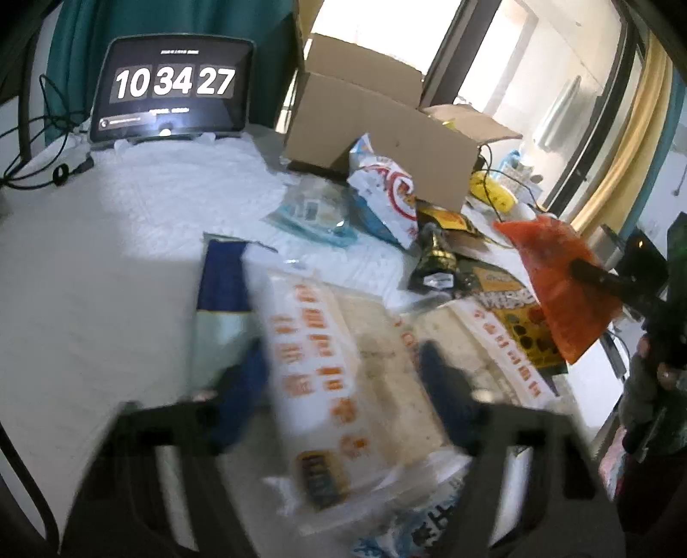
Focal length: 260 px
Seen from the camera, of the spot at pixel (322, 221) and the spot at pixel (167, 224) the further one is the spot at pixel (322, 221).
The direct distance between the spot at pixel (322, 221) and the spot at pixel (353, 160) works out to 7.1 centimetres.
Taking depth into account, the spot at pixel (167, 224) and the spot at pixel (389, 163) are 19.9 centimetres apart.
